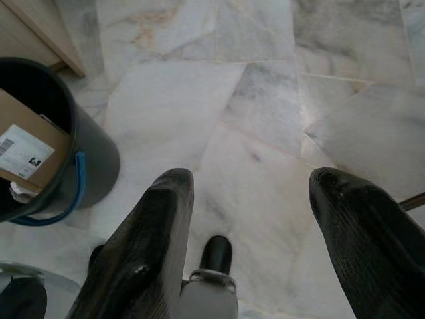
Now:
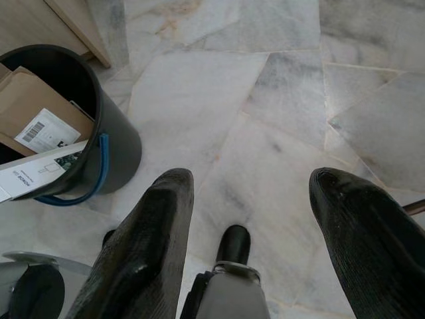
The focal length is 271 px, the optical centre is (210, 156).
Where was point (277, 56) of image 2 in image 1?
[253, 66]
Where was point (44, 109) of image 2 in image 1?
[13, 125]
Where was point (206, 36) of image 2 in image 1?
[183, 46]
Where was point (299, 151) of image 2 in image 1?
[278, 160]
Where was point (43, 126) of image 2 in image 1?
[12, 143]
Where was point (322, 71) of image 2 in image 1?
[297, 81]
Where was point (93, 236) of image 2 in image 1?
[70, 253]
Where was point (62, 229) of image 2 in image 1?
[36, 248]
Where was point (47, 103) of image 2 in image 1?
[16, 119]
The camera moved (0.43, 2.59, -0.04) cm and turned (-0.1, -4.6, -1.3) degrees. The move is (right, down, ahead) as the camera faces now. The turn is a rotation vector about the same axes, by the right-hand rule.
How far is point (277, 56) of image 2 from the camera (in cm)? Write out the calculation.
Match in image 1: (253, 66)
Lens distortion: small
Without the rotation = (253, 66) rotated by (0.1, 4.6, 1.3) degrees = (278, 65)
Shift in y = 65 − 56 = 9 px, too small to triangulate
Depth by eye ≈ 71.3 cm
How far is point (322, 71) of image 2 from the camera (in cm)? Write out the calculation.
Match in image 1: (297, 81)
Lens distortion: small
Without the rotation = (297, 81) rotated by (0.1, 4.6, 1.3) degrees = (323, 81)
Shift in y = 81 − 71 = 10 px
Pixels from centre = 81 − 156 = -75 px
Depth = (focal length × move down − pixels from centre × move ahead) ÷ shift = (271 × 2.59 − (-75) × (-0.04)) ÷ 10 = (701.89 − 3) ÷ 10 = 698.89 ÷ 10 = 69.9 cm
